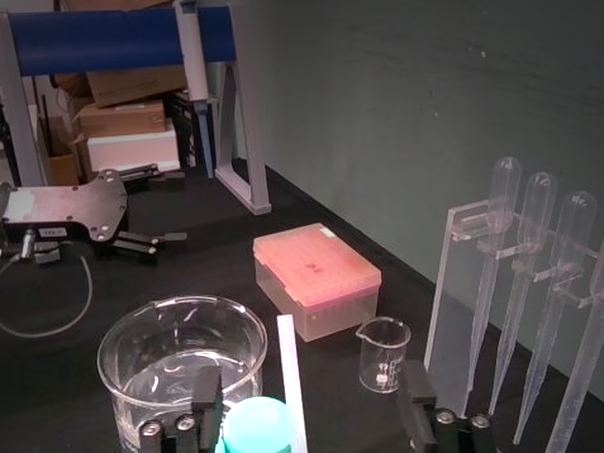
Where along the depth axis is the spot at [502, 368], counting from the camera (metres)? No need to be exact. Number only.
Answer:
0.30
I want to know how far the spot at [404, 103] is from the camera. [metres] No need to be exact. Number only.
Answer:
0.94
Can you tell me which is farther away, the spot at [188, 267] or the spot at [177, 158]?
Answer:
spot at [177, 158]
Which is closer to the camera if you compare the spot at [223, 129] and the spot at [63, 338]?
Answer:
spot at [63, 338]
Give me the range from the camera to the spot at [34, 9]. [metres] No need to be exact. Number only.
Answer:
2.33
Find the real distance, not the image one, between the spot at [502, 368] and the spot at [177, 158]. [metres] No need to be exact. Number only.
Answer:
1.67
